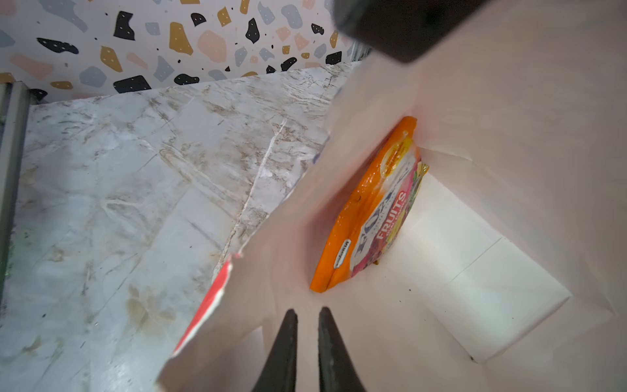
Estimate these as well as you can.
Are my fingertips within 4.8 centimetres of the orange snack packet at (370, 210)?
(A) Yes (B) No
B
